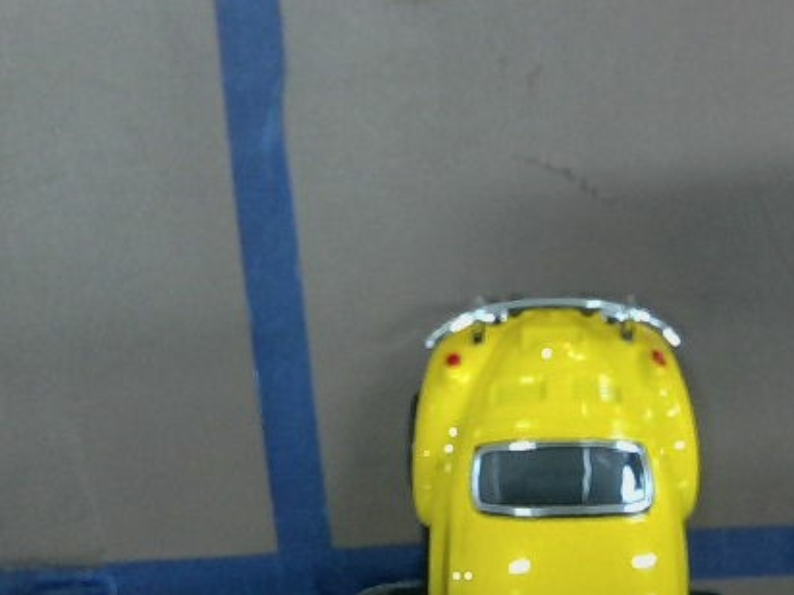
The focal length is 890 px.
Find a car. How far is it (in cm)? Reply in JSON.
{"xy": [552, 445], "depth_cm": 12.9}
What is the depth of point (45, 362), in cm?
16.3
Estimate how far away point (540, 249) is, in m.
0.157
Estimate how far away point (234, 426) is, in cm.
16.5
